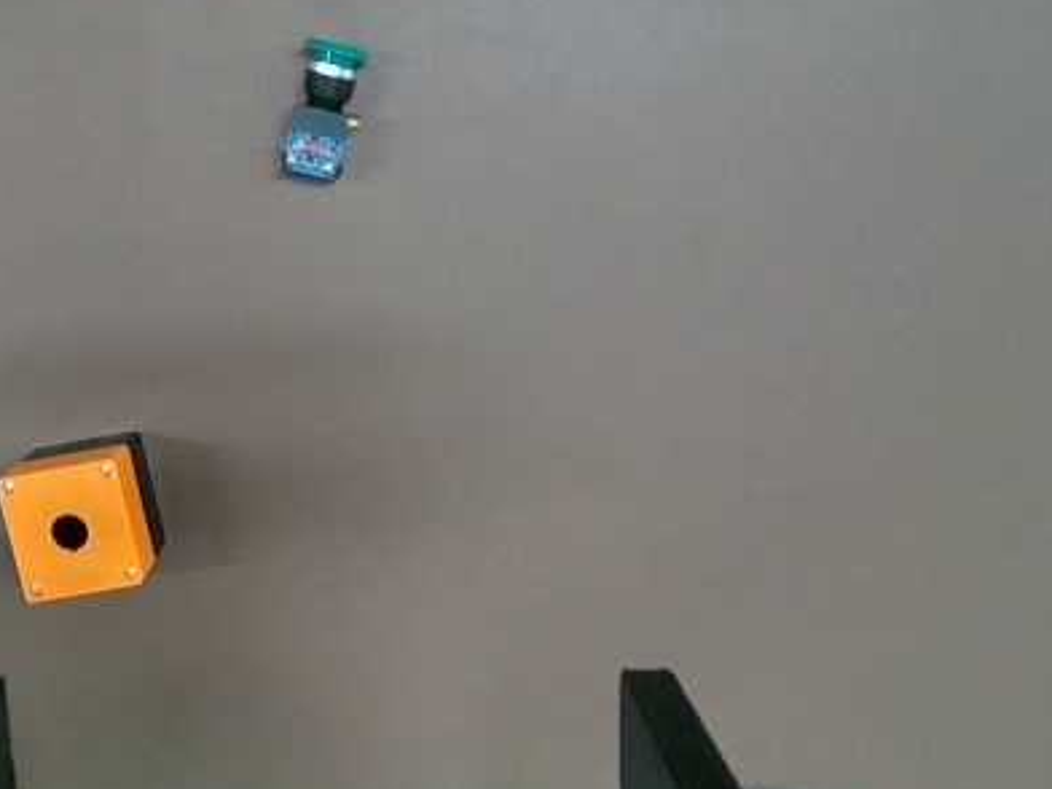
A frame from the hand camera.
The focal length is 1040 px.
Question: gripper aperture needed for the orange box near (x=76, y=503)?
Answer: 8.5 cm or so.

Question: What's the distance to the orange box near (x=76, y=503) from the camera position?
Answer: 60.0 cm from the camera.

